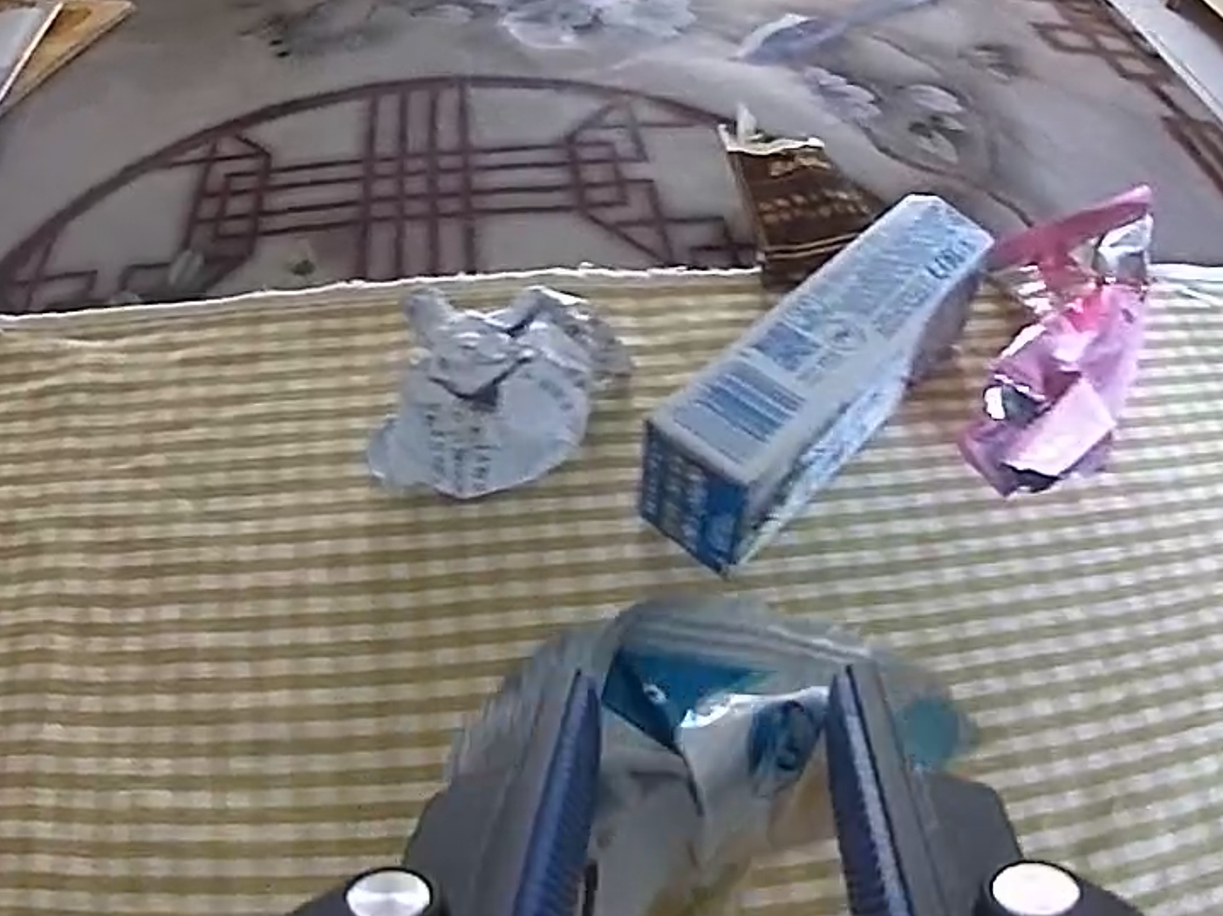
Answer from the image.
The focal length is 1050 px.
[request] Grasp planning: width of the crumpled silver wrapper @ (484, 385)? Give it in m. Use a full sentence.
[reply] The width across the crumpled silver wrapper @ (484, 385) works out to 0.057 m.
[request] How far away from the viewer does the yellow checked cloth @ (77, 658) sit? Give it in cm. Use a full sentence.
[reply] Relative to the camera, the yellow checked cloth @ (77, 658) sits at a depth of 26.2 cm.
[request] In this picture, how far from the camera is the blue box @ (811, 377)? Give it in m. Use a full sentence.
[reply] In camera coordinates, the blue box @ (811, 377) has a depth of 0.301 m.
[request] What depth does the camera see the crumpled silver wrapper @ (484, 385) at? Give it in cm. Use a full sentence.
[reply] The crumpled silver wrapper @ (484, 385) appears at a camera distance of 29.7 cm.
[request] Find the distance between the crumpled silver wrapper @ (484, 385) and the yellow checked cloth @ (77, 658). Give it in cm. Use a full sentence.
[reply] The distance from the crumpled silver wrapper @ (484, 385) to the yellow checked cloth @ (77, 658) is 14.9 cm.
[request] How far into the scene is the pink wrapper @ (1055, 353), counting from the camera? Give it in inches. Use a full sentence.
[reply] In camera coordinates, the pink wrapper @ (1055, 353) has a depth of 12.5 in.
